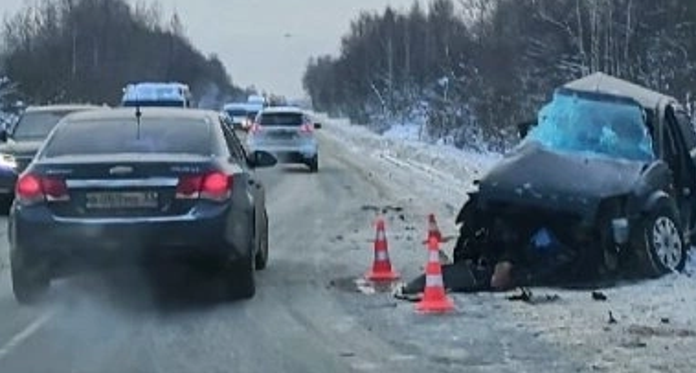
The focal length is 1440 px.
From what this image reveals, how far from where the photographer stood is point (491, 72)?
54569mm

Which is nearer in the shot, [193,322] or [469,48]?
[193,322]

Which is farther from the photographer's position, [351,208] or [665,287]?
[351,208]

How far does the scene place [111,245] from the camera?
1177 centimetres

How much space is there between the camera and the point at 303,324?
37.1ft

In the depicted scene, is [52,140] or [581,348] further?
[52,140]

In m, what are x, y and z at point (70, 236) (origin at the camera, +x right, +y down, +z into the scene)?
(-2.21, 0.40, 11.80)

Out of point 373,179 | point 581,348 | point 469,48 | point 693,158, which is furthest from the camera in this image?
point 469,48

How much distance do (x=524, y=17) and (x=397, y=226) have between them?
31.6m

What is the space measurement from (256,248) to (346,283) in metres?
0.93

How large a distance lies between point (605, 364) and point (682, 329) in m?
1.62

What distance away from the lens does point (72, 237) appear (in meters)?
11.8

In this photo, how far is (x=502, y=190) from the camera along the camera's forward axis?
13260mm

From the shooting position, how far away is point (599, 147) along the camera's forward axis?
14.1m

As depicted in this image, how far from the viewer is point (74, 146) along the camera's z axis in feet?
41.0

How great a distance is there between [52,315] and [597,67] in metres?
33.3

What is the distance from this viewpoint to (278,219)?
22.2m

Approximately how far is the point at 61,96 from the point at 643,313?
5308 centimetres

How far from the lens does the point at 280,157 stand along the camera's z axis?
127 ft

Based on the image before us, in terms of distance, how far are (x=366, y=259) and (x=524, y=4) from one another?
120 ft

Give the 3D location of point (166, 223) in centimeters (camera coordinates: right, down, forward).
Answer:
(-146, 30, 1186)

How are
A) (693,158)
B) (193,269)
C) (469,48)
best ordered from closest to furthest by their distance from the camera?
(193,269) → (693,158) → (469,48)

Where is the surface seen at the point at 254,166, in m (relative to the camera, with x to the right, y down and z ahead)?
(-0.93, -0.20, 14.51)
